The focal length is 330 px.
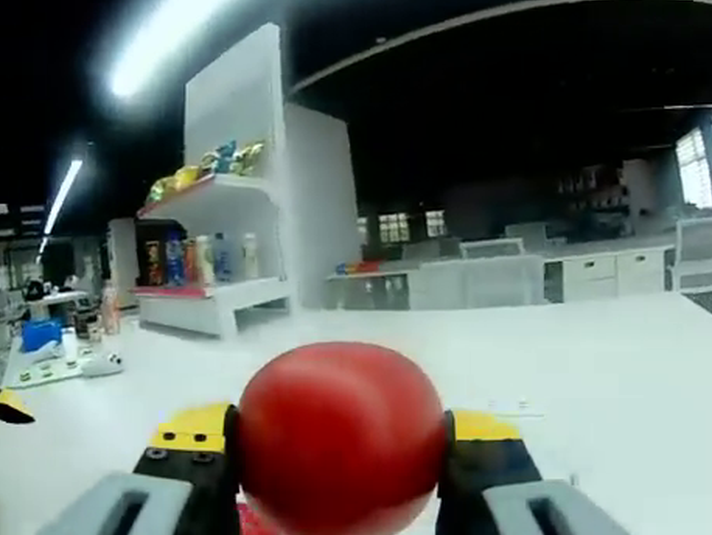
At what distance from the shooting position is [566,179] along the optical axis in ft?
9.833

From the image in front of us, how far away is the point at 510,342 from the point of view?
673 mm

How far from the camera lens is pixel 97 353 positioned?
789 millimetres

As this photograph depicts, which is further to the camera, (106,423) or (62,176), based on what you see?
(62,176)

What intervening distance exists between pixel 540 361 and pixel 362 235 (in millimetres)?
3708

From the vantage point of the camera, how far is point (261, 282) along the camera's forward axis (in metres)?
1.156

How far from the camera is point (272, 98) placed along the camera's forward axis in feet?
4.046

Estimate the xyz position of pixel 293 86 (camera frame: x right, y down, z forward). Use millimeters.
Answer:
(-655, -1939, 3070)

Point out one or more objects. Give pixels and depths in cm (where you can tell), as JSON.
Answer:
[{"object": "red tomato", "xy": [339, 464], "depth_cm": 7.3}, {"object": "white table", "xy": [631, 389]}]

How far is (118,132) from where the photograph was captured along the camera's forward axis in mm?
3129

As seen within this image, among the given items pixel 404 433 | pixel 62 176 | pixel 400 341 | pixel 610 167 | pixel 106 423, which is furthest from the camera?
pixel 62 176

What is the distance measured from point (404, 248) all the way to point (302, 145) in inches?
68.90

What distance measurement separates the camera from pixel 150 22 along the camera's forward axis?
1.602 meters

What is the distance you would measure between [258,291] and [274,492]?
111.2 centimetres

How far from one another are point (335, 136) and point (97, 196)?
14.787 ft

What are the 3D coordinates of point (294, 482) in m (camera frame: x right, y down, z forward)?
(-0.015, 0.058, 0.072)

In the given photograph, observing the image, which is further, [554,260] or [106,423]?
[554,260]

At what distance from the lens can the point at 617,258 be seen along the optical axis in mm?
1737
